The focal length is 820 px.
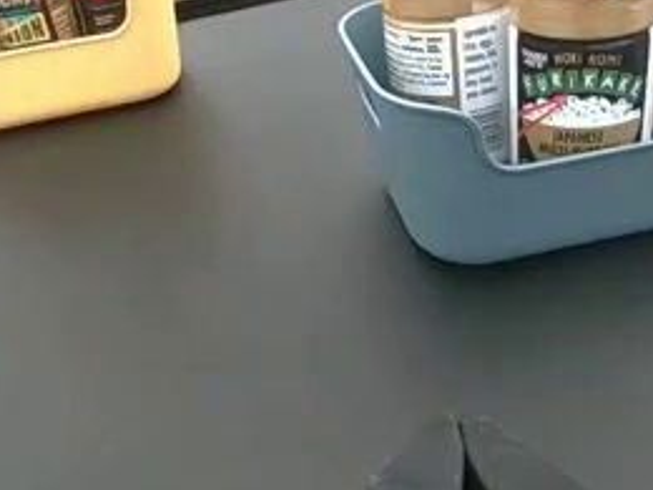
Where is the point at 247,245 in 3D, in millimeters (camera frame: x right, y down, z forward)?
(-36, 1, 384)

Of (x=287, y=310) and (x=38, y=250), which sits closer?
(x=287, y=310)

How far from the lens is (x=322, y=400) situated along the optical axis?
285 mm

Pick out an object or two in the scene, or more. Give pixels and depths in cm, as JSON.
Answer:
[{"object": "blue bin", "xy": [583, 207], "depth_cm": 32.1}]

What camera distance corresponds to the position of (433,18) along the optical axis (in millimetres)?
340

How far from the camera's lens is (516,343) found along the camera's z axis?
0.296 metres

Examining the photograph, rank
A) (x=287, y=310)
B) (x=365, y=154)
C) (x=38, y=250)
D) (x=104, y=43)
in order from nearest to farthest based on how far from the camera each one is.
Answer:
(x=287, y=310)
(x=38, y=250)
(x=365, y=154)
(x=104, y=43)

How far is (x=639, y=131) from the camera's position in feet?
1.059

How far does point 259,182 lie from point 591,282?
187mm

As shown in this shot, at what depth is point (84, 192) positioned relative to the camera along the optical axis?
45.4 centimetres

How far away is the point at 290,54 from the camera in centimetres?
60.0

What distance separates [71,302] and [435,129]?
0.178 meters

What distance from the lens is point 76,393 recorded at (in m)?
0.308

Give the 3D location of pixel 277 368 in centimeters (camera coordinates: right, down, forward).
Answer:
(-1.8, 4.6, 30.4)

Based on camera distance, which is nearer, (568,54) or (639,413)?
(639,413)

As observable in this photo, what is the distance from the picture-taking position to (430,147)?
0.304 meters

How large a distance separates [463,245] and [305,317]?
0.071m

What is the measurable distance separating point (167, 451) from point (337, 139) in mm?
240
